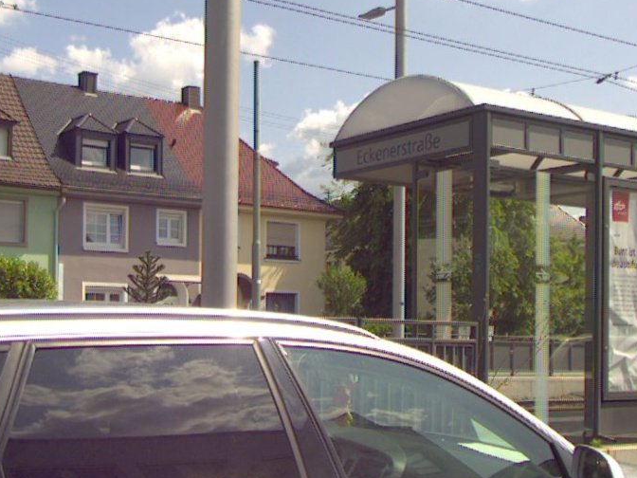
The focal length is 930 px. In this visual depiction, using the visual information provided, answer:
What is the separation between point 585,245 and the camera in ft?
28.1

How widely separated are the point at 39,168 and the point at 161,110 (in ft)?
30.5

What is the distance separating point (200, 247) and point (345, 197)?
35.4 metres

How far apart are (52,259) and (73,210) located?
1.97m

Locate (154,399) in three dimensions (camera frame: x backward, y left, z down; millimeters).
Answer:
(-2828, 506, 477)

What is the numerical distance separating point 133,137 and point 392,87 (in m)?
29.2

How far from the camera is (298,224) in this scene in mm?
40346

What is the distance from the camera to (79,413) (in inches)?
113

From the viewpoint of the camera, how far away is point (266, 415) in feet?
12.9

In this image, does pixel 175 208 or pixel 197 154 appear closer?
pixel 197 154

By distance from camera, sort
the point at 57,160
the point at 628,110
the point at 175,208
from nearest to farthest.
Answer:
the point at 628,110 → the point at 57,160 → the point at 175,208

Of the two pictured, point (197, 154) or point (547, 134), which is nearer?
point (197, 154)

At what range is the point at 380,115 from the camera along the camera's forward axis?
28.1ft

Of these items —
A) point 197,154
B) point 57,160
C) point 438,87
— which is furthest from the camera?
point 57,160

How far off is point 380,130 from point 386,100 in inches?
10.3

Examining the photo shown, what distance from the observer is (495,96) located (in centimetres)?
828

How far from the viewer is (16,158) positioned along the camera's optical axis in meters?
32.8

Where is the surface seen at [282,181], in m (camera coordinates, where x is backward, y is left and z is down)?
(-41.00, 1.68, -2.35)

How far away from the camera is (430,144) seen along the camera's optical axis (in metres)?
8.10

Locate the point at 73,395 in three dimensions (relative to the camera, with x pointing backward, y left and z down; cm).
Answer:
(-283, 77, 47)

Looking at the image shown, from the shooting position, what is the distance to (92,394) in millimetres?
2738

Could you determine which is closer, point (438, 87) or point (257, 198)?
point (438, 87)

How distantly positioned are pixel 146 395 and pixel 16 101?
35.0 metres
